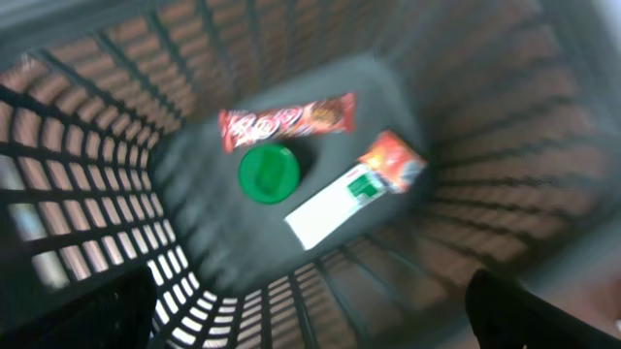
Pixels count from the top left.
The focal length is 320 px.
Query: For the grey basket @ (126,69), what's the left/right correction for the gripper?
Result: 15 cm left
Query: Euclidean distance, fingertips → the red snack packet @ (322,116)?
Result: 36 cm
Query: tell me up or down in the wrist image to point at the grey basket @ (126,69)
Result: up
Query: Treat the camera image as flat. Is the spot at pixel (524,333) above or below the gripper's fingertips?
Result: below
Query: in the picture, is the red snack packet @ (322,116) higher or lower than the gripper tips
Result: higher
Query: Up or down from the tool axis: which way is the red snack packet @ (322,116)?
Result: down
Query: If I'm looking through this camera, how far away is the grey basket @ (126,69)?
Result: 25 cm
